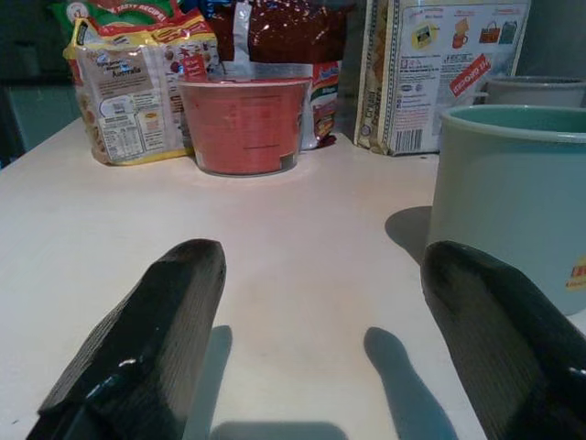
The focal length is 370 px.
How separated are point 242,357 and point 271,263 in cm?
6.8

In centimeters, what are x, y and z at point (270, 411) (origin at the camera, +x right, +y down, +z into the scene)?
(-0.9, 6.2, 12.0)

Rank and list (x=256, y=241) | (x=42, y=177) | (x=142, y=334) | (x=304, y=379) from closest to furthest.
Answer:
(x=142, y=334), (x=304, y=379), (x=256, y=241), (x=42, y=177)

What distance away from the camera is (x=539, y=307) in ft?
0.22

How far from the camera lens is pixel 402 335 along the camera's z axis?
0.498 feet

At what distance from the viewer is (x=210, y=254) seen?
0.09 metres

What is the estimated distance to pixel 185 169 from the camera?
1.210 feet

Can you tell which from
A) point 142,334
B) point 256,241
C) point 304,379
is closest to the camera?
point 142,334

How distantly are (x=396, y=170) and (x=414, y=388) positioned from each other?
0.26 m

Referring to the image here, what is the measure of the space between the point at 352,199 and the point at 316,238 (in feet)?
0.25

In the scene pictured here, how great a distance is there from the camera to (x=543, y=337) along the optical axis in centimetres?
6.1

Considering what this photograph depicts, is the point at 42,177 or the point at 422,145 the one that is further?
the point at 422,145

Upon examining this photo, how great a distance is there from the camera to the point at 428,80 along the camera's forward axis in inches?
14.54

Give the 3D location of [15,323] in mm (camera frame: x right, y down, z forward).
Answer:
(-121, 45, 159)

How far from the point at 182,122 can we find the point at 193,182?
0.330ft

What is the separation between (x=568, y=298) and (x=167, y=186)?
28.8cm

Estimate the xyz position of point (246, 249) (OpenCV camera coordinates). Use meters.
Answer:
(-0.029, 0.018, 0.218)

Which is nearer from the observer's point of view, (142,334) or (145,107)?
(142,334)

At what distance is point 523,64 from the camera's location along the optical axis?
0.42m

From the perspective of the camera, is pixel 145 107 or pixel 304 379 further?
pixel 145 107

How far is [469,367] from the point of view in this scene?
0.265 ft

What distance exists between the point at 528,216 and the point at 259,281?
12.1cm

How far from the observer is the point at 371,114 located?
0.42 meters
